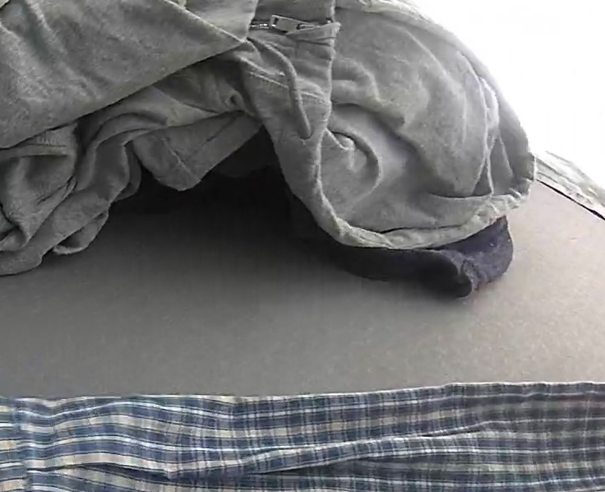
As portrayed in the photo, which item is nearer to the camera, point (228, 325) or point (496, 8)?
point (228, 325)

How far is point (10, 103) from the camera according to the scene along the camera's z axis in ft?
1.02

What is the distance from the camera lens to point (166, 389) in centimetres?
30.0

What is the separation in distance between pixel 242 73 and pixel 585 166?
1.551ft

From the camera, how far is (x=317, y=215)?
1.199 ft

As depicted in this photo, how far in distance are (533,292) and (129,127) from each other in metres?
0.31

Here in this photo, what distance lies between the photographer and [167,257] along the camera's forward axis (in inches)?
15.52

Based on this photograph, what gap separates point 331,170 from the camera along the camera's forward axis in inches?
14.39

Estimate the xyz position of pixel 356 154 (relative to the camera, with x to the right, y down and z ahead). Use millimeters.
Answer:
(33, -57, 376)

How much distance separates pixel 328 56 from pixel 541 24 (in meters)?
0.40

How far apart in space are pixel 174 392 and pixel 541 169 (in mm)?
523

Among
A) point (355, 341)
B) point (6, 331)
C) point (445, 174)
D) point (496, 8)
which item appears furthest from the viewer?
point (496, 8)

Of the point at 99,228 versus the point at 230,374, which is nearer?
the point at 230,374

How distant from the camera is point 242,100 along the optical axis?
0.35 metres

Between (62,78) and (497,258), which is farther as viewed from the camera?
(497,258)

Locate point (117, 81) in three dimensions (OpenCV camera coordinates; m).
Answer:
(-0.100, -0.096, 0.327)

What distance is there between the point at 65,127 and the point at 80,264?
0.09 m

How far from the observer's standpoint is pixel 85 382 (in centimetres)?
29.3

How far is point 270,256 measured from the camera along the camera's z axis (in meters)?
0.41

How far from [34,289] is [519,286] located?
0.35 meters

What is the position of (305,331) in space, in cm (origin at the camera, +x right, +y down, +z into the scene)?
(0.2, 5.0, 35.7)

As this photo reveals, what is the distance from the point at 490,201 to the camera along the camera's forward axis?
47.1 cm

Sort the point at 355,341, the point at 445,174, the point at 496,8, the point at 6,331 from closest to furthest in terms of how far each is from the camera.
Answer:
the point at 6,331, the point at 355,341, the point at 445,174, the point at 496,8
